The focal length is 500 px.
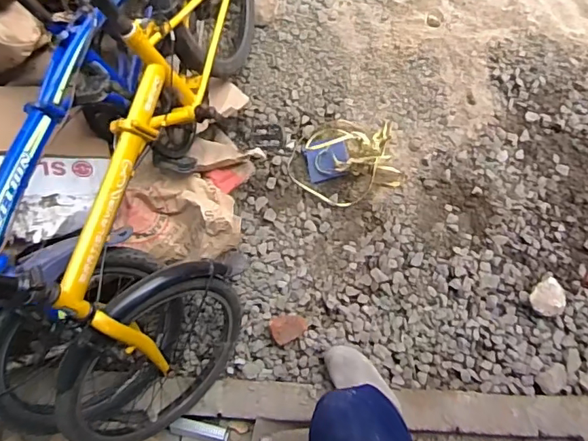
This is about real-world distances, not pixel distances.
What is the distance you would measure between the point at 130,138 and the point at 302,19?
76.5 cm

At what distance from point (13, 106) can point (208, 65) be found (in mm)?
544

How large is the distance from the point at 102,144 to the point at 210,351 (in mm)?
632

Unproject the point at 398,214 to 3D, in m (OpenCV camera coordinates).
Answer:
(0.300, -0.017, 1.430)

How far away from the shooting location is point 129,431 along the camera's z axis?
120.7 centimetres

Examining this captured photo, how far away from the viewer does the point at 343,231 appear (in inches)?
56.71

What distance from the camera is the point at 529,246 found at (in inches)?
55.37

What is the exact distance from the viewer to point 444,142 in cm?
146.9

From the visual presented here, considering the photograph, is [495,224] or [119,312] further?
[495,224]

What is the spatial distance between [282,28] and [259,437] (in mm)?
1189

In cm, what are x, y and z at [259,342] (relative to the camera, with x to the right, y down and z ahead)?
(-9.3, 33.2, 135.5)

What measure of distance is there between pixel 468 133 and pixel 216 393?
40.87 inches

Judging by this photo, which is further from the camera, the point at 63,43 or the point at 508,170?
the point at 508,170

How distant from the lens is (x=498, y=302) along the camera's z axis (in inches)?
53.45

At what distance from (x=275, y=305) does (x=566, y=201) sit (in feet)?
2.943

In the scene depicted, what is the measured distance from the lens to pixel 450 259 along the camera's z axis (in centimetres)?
137.5

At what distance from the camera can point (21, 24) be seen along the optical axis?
1.243m

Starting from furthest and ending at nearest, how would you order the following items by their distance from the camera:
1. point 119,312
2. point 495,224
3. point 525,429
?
point 495,224
point 525,429
point 119,312

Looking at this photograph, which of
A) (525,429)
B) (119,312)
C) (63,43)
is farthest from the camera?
(525,429)

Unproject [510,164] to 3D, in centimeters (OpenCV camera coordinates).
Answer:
(64.0, -16.5, 146.6)

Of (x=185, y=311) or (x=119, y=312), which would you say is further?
(x=185, y=311)

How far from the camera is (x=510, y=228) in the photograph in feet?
4.656

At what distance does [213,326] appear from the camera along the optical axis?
1.385 metres
